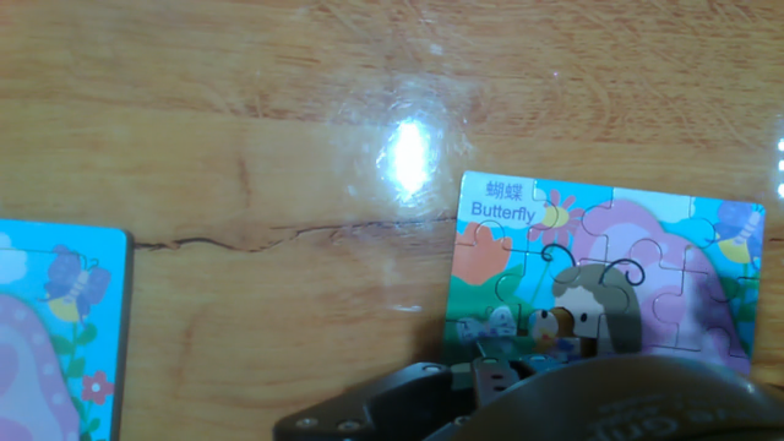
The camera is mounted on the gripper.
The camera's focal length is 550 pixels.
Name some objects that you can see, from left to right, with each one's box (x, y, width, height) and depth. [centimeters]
1. butterfly jigsaw puzzle: [0, 221, 132, 220], 22.4 cm
2. butterfly jigsaw puzzle: [443, 172, 323, 202], 21.6 cm

